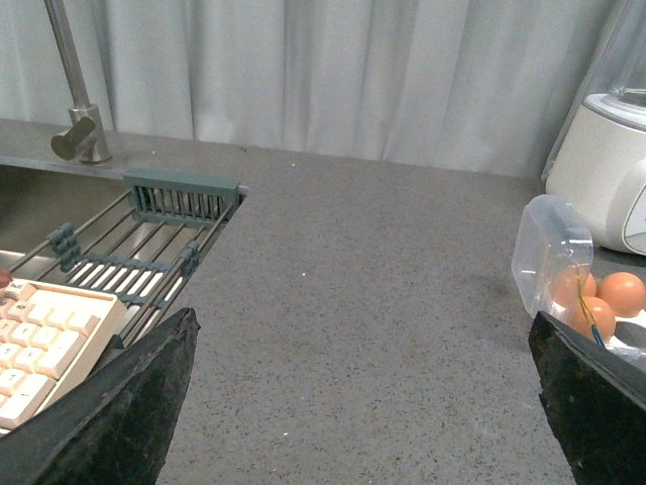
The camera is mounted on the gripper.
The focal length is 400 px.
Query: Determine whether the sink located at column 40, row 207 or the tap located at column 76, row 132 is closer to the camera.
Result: the tap
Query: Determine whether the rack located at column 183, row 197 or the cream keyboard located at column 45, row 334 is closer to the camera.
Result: the cream keyboard
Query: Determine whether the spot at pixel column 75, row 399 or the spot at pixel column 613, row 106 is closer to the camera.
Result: the spot at pixel column 75, row 399
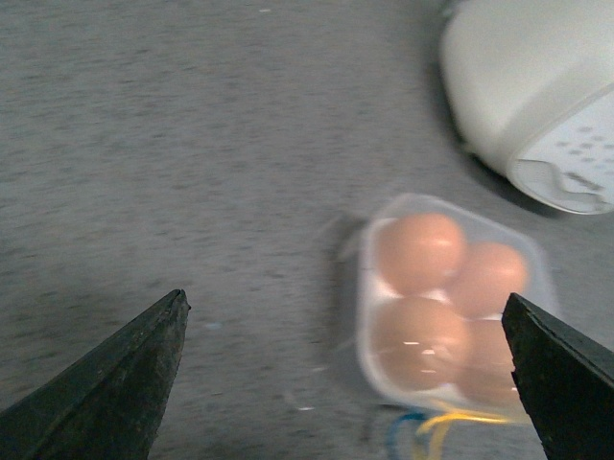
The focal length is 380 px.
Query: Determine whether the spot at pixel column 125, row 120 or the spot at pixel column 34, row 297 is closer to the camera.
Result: the spot at pixel column 34, row 297
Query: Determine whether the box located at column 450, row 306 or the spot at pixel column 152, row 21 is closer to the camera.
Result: the box located at column 450, row 306
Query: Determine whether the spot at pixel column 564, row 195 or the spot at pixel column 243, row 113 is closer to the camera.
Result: the spot at pixel column 243, row 113
